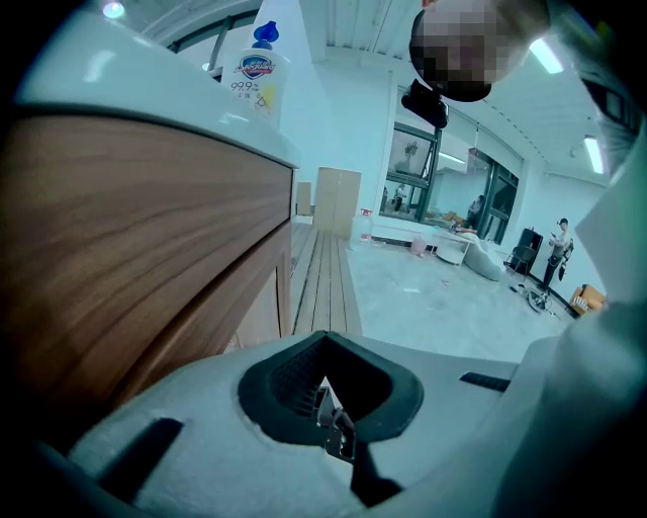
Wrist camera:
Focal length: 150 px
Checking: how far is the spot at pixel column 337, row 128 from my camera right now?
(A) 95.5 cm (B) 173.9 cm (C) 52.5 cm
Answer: (B)
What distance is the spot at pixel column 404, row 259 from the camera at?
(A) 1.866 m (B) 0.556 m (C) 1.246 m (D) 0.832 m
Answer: (A)
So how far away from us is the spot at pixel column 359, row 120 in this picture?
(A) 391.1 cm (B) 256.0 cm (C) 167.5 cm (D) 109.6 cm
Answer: (C)
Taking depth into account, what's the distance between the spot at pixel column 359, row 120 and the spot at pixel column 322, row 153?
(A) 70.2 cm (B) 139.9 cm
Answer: (A)
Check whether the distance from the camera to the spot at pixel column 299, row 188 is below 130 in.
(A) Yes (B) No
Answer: (A)
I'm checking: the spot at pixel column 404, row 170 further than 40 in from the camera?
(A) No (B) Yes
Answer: (B)
